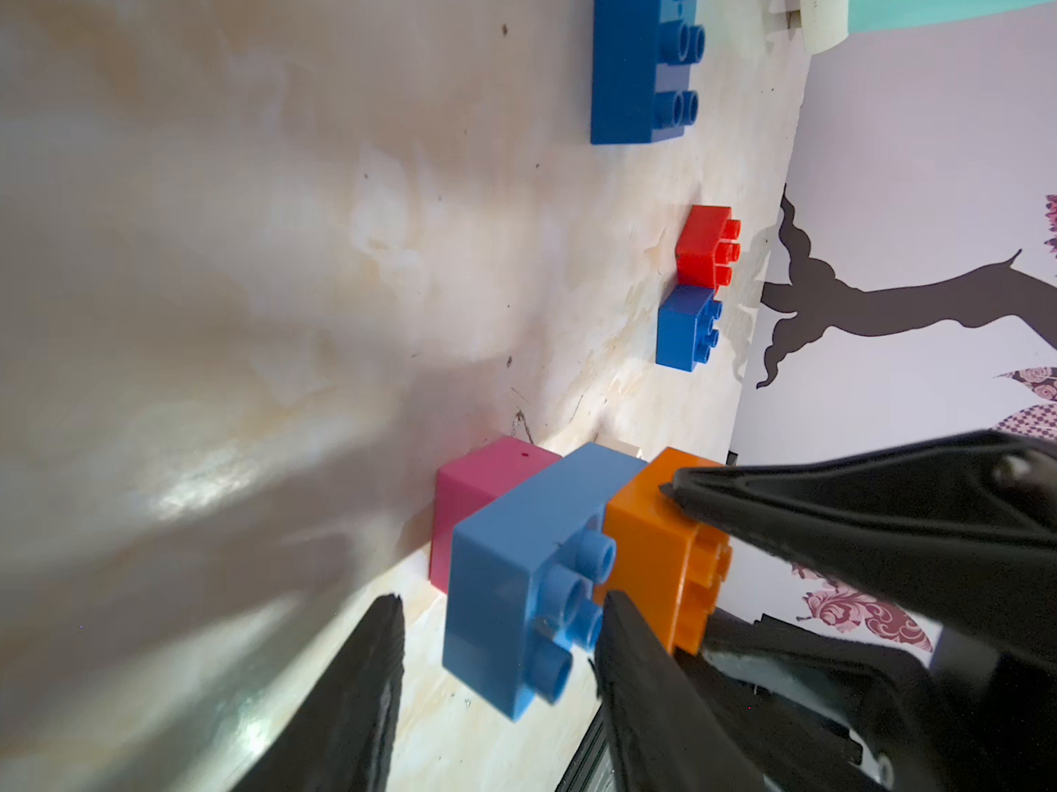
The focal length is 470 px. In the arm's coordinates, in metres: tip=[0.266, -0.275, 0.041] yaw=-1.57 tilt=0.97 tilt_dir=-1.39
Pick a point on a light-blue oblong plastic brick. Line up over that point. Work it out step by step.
Light-blue oblong plastic brick: pixel (511, 573)
Going straight down, the gripper lands at: (496, 623)
Error right in the image ~ -0.004 m
Error up in the image ~ 0.017 m
Image right, in the arm's axes = (cos(yaw), sin(yaw)) = (cos(-1.57), sin(-1.57)) = (0.001, -1.000)
Image up, in the arm's axes = (-sin(yaw), cos(yaw)) = (1.000, 0.001)
Move = error right * image right + error up * image up = -0.004 * (0.001, -1.000) + 0.017 * (1.000, 0.001) = (0.017, 0.004) m
New position = tip + move = (0.266, -0.275) + (0.017, 0.004) = (0.283, -0.271) m
Length of the move = sqrt(0.017**2 + 0.004**2) = 0.017 m
Lined up already (within 0.02 m)? 0.017 < 0.02, so yes
